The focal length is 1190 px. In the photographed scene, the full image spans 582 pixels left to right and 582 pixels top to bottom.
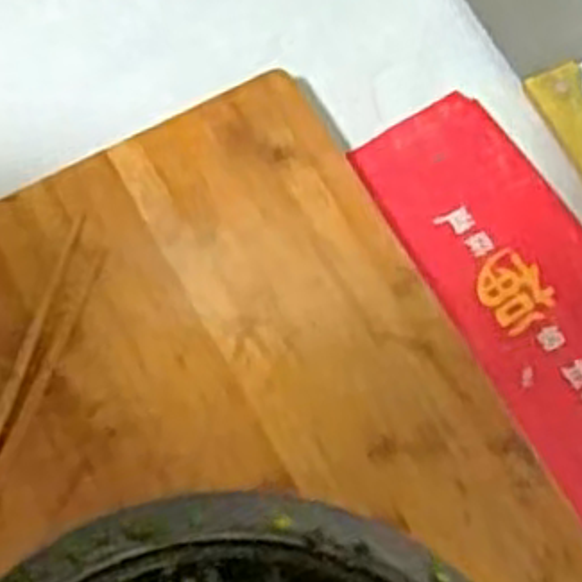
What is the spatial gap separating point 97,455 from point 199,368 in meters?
0.065

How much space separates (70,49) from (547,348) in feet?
1.035

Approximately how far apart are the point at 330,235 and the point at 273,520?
0.203m

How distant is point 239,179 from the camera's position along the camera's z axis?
630 mm

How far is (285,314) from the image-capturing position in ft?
1.990

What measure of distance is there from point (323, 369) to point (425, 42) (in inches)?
8.70

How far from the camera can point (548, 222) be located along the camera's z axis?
2.184 feet

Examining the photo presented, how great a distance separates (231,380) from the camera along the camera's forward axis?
590mm

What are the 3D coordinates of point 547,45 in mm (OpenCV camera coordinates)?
(158, -152, 746)

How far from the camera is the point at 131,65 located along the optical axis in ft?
2.235

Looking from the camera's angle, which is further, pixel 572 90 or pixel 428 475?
pixel 572 90

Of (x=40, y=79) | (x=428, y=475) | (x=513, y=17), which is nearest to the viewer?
(x=428, y=475)

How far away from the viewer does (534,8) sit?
0.752 meters

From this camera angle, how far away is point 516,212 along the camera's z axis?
2.181 ft

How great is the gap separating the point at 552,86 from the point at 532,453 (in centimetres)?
21.4

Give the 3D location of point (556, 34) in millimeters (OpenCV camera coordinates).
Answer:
(164, -159, 747)

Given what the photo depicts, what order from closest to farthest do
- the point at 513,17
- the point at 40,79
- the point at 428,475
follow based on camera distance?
the point at 428,475 < the point at 40,79 < the point at 513,17

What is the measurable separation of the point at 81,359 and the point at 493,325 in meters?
0.218

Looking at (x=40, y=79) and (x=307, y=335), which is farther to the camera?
(x=40, y=79)

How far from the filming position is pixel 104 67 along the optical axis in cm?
67.9

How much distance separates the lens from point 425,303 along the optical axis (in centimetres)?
61.7

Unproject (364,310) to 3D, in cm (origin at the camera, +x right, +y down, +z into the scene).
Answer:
(3.7, 1.0, 61.1)
